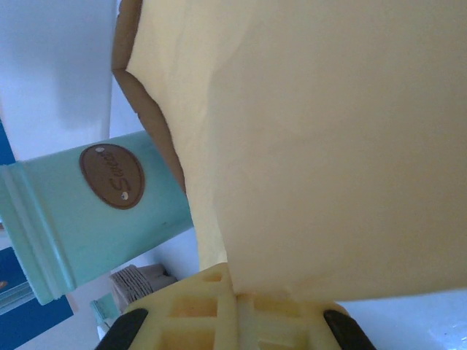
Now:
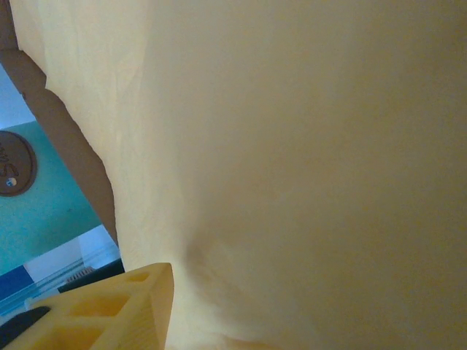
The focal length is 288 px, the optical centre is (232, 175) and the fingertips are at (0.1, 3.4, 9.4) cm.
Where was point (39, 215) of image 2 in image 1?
[140, 227]
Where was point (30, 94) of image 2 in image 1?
[144, 114]
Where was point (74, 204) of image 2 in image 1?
[168, 218]
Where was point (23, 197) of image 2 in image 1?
[133, 211]
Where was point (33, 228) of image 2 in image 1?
[132, 240]
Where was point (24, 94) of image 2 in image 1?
[138, 113]
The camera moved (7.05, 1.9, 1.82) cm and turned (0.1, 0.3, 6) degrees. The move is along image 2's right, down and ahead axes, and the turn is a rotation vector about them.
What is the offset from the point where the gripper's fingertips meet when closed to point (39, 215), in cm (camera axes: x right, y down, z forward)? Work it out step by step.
In image 1: (140, 227)
Lens distortion: small
Without the rotation = (140, 227) rotated by (-0.1, -0.3, -6) degrees = (144, 237)
Shift in x = 144 − 39 = 105 px
Pixels from centre = 144 − 232 = -88 px
Depth = (focal length × move right − pixels from centre × move ahead) ÷ shift = (288 × 7.05 − (-88) × 1.82) ÷ 105 = (2030.4 − (-160.16)) ÷ 105 = 2190.56 ÷ 105 = 20.9 cm
Right of the camera ≈ -14.2 cm
Down from the camera ≈ 3.0 cm
Offset = (right, down, depth) − fingertips = (-14.2, 3.0, 20.9) − (0.1, 3.4, 9.4) = (-14.3, -0.4, 11.5) cm
Would the fingertips close on that exact spot? no
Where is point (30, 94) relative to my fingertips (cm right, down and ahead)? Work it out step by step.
In image 1: (144, 114)
Lens distortion: small
Without the rotation = (144, 114) rotated by (-0.1, -0.3, -6) degrees = (137, 124)
Shift in x = 137 − 30 = 107 px
Pixels from centre = 137 − 232 = -95 px
Depth = (focal length × move right − pixels from centre × move ahead) ÷ shift = (288 × 7.05 − (-95) × 1.82) ÷ 107 = (2030.4 − (-172.9)) ÷ 107 = 2203.3 ÷ 107 = 20.6 cm
Right of the camera ≈ -14.7 cm
Down from the camera ≈ -5.9 cm
Offset = (right, down, depth) − fingertips = (-14.7, -5.9, 20.6) − (0.1, 3.4, 9.4) = (-14.8, -9.3, 11.2) cm
Would the fingertips close on that exact spot? no
